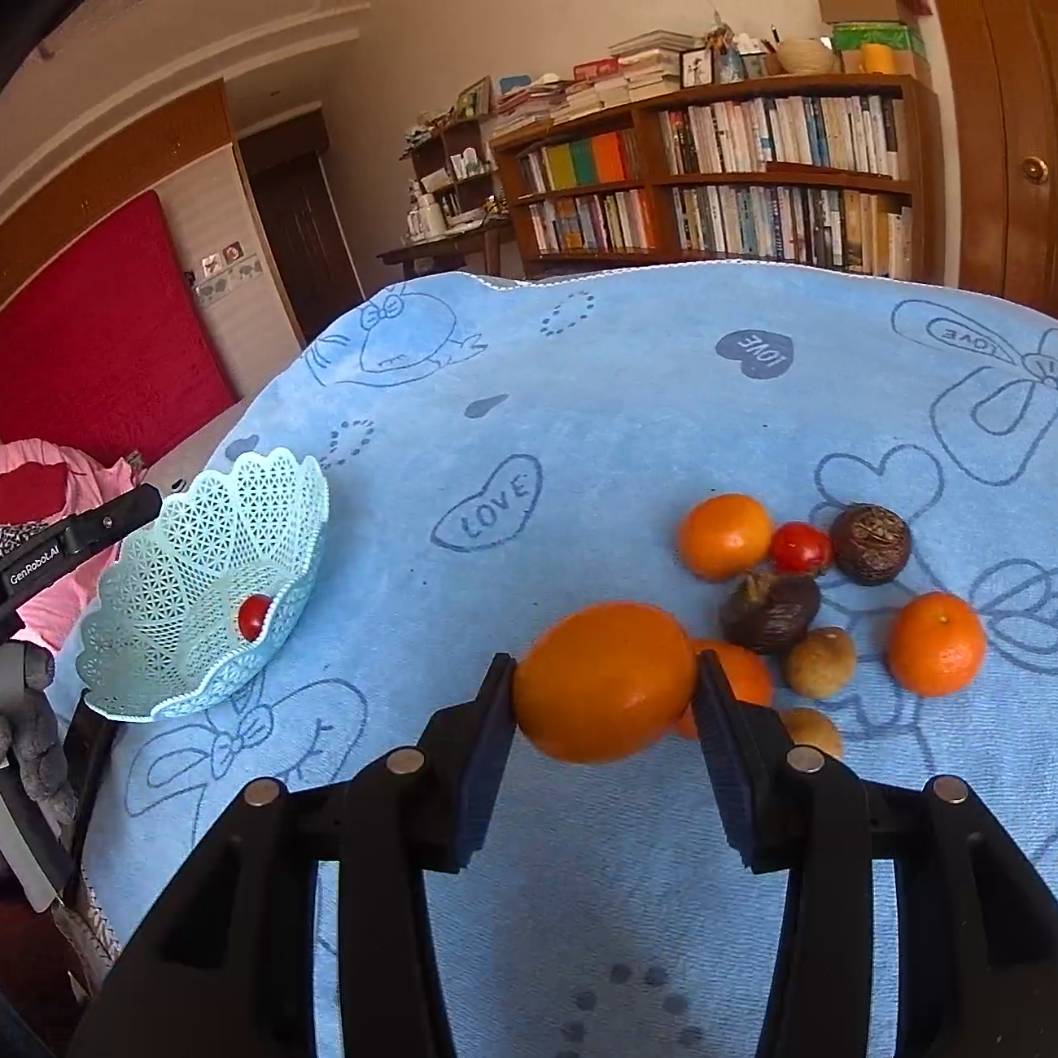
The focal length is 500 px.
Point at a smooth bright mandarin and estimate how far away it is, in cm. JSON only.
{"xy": [724, 538], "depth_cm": 20.4}
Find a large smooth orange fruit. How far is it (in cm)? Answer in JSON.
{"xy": [607, 677], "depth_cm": 10.1}
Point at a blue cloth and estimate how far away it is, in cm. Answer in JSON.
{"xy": [517, 446], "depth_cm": 32.5}
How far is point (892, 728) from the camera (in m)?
0.152
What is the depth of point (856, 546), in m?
0.195
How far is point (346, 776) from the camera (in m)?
0.178
